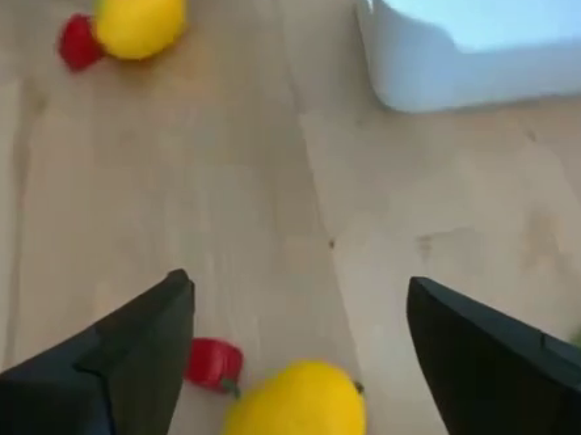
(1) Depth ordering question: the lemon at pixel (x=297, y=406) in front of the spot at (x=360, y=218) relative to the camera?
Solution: Yes
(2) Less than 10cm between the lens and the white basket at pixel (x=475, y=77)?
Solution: No
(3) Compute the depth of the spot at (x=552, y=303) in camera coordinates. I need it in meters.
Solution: It's roughly 0.216m from the lens.
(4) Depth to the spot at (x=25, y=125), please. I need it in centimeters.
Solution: 29.0cm or so.
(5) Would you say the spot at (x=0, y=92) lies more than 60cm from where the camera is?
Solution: No
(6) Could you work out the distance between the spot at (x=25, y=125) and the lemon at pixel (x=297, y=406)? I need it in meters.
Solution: Roughly 0.266m in a straight line.
